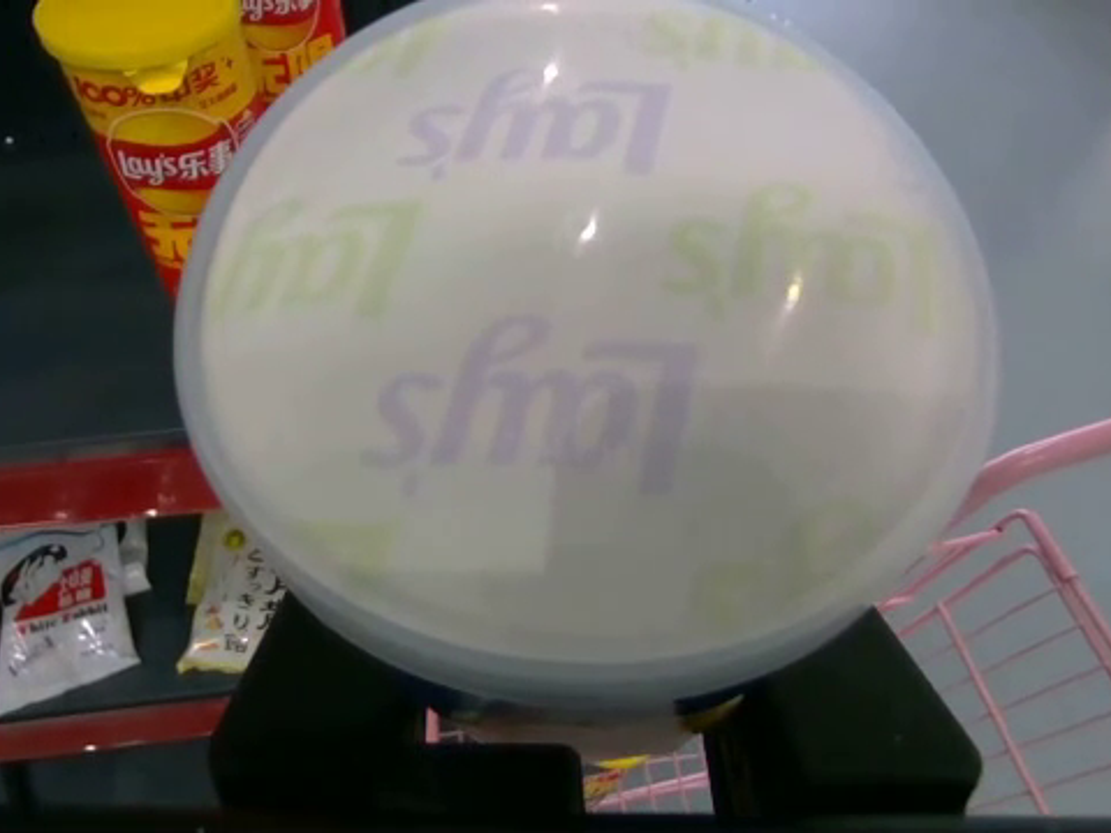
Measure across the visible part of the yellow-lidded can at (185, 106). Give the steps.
Physical span ~ 6.2 cm
Endpoints: (99, 150), (252, 73)
Span in the image = sqrt((252 - 99)**2 + (150 - 73)**2) = 171 px
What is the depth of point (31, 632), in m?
0.754
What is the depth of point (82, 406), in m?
0.423
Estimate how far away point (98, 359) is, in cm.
44.5
